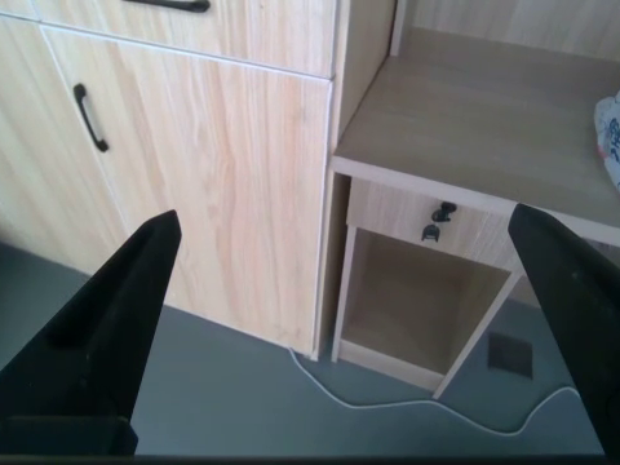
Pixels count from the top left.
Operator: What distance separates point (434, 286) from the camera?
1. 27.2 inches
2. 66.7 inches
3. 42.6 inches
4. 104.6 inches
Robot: 3
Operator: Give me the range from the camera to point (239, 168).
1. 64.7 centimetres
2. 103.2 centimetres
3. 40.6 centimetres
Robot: 1
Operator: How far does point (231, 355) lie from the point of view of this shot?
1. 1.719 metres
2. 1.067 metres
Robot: 2
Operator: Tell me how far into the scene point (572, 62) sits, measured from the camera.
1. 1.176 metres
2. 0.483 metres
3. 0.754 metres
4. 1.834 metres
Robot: 3
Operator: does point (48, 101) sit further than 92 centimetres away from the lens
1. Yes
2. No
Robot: 2
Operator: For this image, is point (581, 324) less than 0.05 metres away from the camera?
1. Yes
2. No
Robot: 2
